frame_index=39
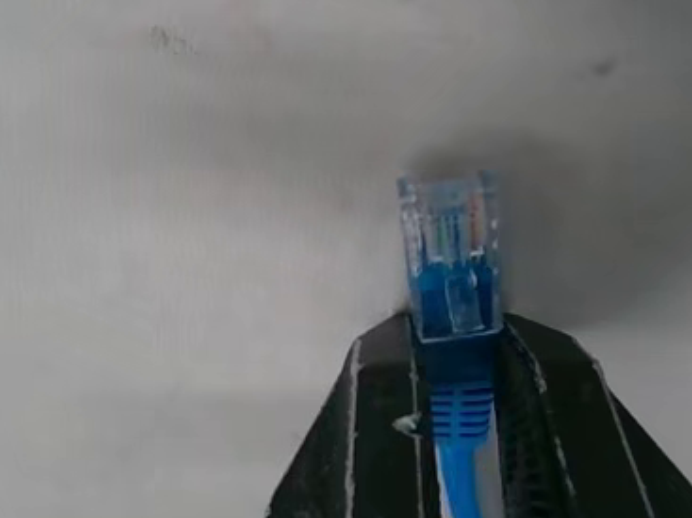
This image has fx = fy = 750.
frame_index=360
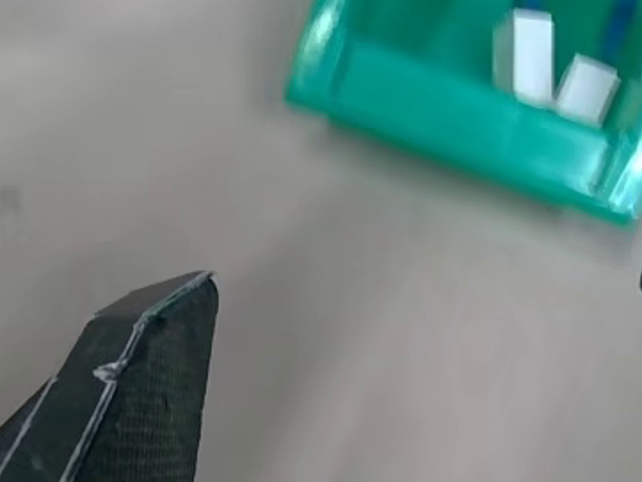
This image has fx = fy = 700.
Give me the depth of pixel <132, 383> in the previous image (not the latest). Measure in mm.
110
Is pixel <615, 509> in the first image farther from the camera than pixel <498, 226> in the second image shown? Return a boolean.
False
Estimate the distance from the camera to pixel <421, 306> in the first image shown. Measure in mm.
94
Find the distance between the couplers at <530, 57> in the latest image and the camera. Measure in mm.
241
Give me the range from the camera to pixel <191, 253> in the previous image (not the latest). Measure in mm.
98
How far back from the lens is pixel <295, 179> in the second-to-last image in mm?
93
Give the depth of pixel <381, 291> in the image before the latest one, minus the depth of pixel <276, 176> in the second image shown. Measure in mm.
-134
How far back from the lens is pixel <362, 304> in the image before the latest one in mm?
103
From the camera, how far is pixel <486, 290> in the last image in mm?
219
